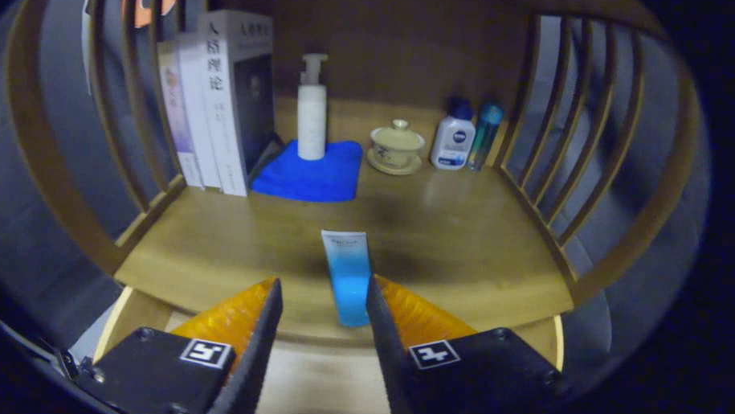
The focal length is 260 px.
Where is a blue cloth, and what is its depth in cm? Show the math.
Position in the image: (300, 180)
Opposite edges: (262, 169), (358, 172)
Size in pixels = sqrt((358 - 262)^2 + (172 - 169)^2) = 96 px
Actual size: about 13.1 cm
Distance = focal length * actual size / size in pixels = 260 * 13.1 / 96 = 35.5 cm
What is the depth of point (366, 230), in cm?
28.4
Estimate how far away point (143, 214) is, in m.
0.256
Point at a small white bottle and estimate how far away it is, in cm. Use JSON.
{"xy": [454, 136], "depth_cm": 36.7}
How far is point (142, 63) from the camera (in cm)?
20.6
